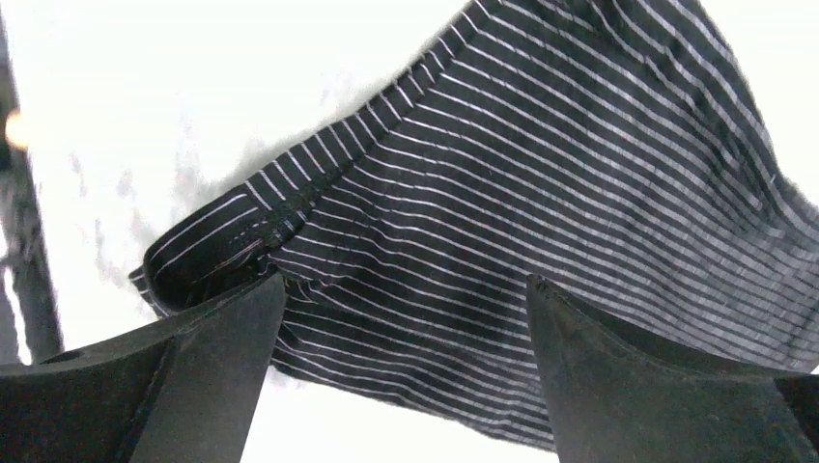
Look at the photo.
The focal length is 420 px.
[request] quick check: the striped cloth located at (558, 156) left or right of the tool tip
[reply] Right
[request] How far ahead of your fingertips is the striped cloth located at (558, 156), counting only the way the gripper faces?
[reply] 3.3cm
